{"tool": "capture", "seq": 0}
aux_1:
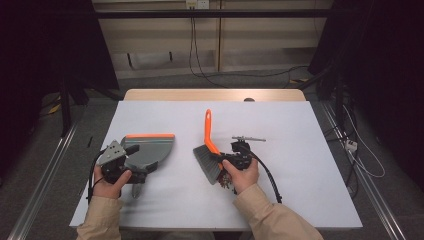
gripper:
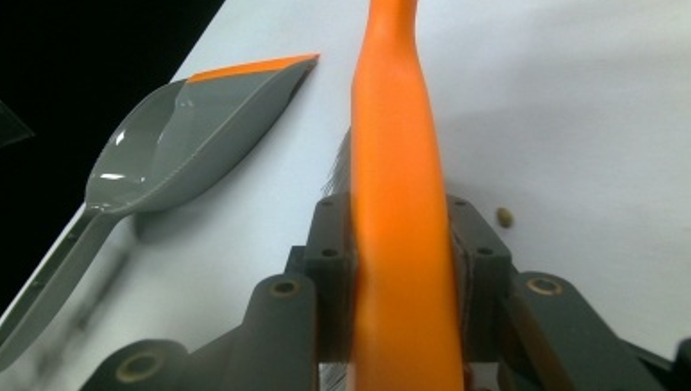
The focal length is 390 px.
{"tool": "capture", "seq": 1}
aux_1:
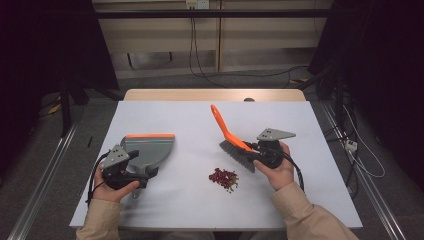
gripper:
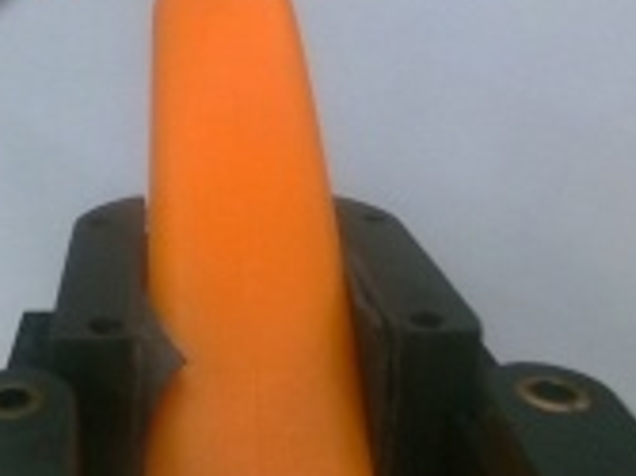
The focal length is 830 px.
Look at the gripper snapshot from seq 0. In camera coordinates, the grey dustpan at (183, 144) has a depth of 0.312 meters.
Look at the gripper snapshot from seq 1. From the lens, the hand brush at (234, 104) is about 0.089 meters away.
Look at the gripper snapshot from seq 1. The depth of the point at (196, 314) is 0.082 meters.
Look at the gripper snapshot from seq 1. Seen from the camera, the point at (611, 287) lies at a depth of 0.216 meters.
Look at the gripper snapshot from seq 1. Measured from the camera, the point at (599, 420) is 0.071 meters away.
